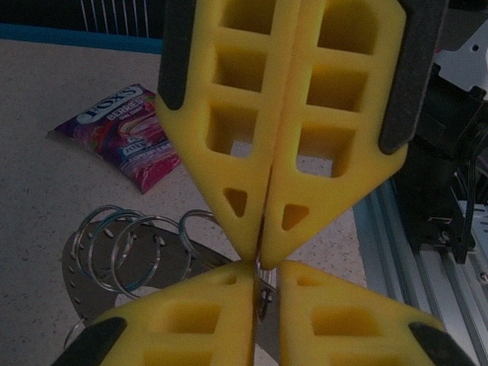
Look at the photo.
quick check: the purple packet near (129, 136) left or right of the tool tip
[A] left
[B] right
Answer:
A
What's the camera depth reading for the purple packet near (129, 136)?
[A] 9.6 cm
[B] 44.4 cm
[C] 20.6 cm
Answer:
B
